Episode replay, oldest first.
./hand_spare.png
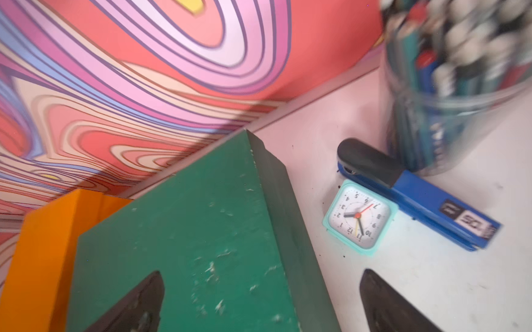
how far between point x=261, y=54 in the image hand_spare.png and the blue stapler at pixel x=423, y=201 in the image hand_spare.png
25.1 cm

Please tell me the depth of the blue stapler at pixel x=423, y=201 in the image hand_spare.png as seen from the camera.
19.0 cm

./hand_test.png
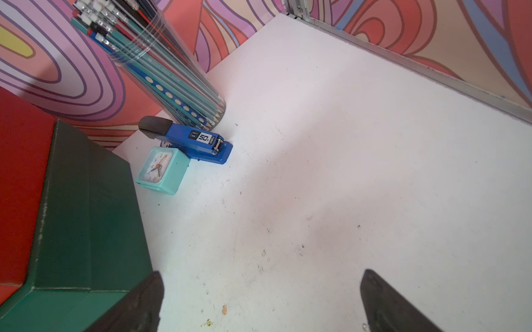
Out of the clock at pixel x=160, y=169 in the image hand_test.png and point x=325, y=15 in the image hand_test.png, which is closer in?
the clock at pixel x=160, y=169 in the image hand_test.png

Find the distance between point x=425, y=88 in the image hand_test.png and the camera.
23.6 cm

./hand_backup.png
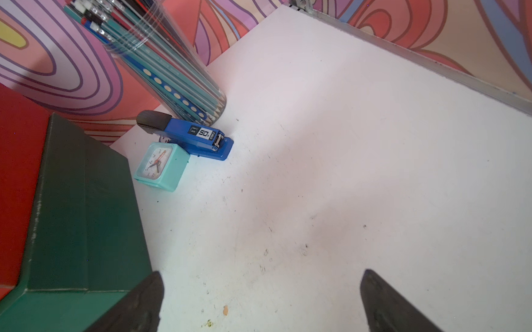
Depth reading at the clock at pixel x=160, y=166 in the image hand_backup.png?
28.4 cm

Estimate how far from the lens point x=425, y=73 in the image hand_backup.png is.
23.6 cm

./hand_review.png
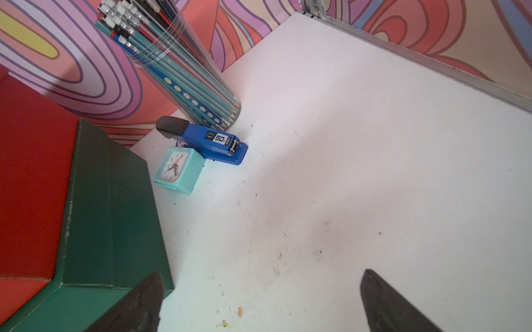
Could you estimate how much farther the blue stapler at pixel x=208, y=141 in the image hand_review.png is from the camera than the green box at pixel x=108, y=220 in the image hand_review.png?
6.0 cm

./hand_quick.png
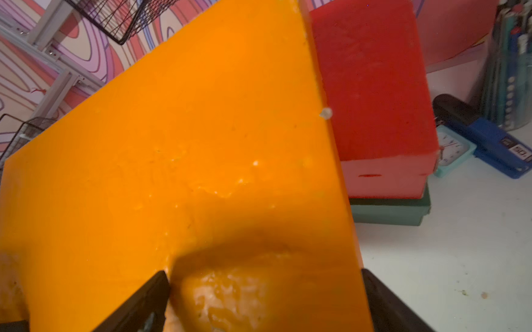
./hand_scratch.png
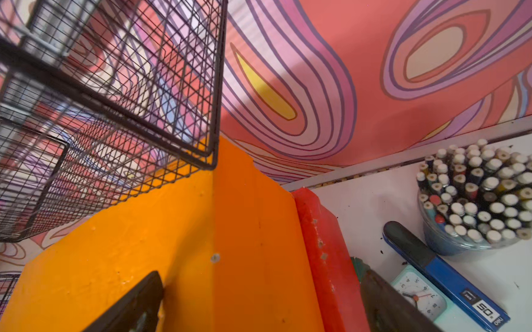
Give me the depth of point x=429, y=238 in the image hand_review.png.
17.1 cm

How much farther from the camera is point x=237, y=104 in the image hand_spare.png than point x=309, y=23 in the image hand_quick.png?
27.1 cm

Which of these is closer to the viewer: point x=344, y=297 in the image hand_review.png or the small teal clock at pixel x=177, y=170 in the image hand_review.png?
point x=344, y=297 in the image hand_review.png

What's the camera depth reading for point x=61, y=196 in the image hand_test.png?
20.7 cm

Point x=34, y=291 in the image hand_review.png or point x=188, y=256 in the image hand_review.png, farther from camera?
point x=188, y=256 in the image hand_review.png

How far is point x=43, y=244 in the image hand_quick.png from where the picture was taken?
15.6 cm

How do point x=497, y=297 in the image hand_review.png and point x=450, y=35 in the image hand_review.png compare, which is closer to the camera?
point x=497, y=297 in the image hand_review.png

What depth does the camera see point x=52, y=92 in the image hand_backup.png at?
35.9 cm

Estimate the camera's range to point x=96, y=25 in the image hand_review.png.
21.3 cm

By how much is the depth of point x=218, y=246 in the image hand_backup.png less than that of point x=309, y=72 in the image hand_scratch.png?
4.6 cm

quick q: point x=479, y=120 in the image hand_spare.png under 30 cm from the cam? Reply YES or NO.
YES

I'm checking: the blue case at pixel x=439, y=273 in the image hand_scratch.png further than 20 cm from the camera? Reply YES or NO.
YES

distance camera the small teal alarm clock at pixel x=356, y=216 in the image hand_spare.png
22.5 cm

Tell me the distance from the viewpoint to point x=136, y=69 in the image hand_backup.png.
24.4 cm

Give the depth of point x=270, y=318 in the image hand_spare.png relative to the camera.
15.6 cm

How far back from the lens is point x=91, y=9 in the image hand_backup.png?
18.9 cm

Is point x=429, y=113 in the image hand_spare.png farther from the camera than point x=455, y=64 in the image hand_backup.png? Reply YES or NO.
NO

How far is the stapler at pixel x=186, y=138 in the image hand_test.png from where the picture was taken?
28.2 cm

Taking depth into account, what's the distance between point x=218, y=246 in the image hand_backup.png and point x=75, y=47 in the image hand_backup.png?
39.4 cm

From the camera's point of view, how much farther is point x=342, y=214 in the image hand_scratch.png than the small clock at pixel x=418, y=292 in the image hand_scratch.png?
12.2 cm

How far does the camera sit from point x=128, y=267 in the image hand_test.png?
22.3 cm

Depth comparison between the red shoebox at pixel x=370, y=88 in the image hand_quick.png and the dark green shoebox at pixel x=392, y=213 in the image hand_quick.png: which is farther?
the dark green shoebox

